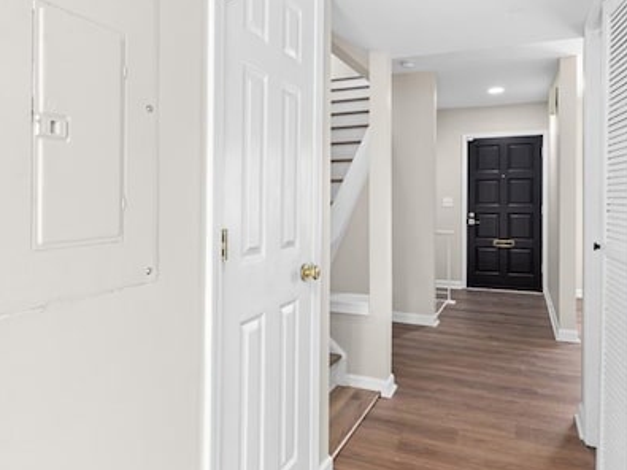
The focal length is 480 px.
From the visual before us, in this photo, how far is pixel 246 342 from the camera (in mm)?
1592

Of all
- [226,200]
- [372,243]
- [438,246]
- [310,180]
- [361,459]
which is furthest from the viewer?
[438,246]

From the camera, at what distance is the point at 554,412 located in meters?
2.89

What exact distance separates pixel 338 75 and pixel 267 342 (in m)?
3.33

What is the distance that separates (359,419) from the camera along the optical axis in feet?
9.34

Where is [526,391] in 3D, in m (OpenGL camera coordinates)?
(1.41, -1.02, -3.19)

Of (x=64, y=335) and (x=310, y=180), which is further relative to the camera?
(x=310, y=180)

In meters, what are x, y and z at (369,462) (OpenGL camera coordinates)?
(0.27, -1.10, -2.40)

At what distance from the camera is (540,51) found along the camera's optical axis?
12.8ft

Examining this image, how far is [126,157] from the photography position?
3.47 ft

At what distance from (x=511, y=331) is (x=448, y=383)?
156 centimetres

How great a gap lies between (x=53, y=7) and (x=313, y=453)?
1.88 meters

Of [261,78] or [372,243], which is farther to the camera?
[372,243]

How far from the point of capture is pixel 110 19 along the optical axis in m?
1.00

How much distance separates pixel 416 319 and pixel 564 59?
2772 millimetres

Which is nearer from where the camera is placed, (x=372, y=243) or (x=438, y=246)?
(x=372, y=243)

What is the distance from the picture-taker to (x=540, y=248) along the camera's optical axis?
622cm

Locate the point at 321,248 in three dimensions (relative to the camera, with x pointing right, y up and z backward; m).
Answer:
(0.04, -0.06, -2.13)

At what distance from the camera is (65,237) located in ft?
3.05

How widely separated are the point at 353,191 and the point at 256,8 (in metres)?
2.18

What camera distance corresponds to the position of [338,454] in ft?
8.17

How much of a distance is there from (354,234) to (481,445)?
73.6 inches

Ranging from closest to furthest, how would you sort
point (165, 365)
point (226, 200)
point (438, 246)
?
point (165, 365) → point (226, 200) → point (438, 246)
